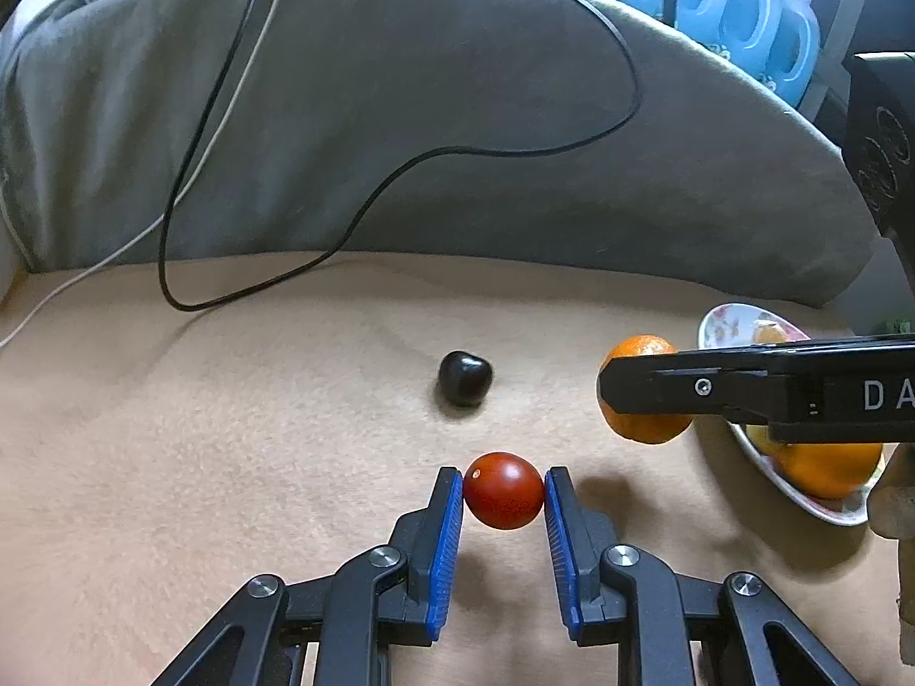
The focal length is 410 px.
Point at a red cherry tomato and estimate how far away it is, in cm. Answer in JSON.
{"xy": [504, 491], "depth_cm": 11.3}
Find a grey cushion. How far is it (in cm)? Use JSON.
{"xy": [413, 100], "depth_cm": 17.8}
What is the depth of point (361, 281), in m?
0.22
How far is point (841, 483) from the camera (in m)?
0.16
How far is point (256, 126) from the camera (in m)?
0.16
